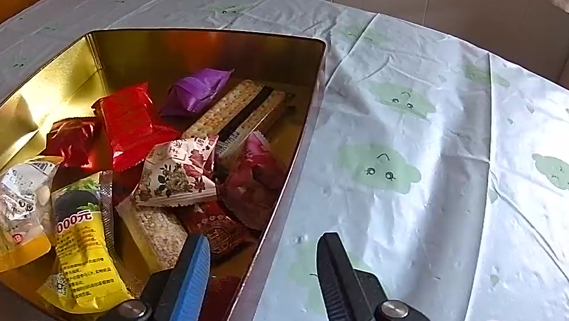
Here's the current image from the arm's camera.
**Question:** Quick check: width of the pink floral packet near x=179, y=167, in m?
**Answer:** 0.043

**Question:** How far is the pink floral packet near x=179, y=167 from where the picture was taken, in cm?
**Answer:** 20.2

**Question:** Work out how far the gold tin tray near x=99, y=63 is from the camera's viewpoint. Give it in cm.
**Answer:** 37.9

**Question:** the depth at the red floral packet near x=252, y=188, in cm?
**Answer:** 21.9

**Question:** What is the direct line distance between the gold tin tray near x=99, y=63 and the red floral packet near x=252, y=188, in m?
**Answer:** 0.276

